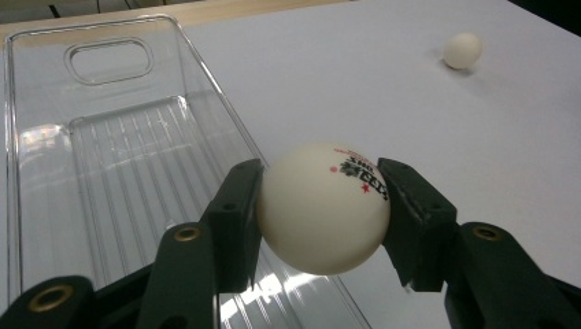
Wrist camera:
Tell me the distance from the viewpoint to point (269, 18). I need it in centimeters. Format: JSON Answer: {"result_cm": 37.8}
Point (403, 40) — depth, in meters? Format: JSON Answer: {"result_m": 0.387}
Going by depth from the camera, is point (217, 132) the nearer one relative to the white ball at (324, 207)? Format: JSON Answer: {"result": false}
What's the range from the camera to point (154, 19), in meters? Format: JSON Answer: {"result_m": 0.211}
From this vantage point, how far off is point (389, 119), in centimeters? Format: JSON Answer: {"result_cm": 28.7}
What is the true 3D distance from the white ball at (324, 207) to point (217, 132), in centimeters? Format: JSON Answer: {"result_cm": 19.7}
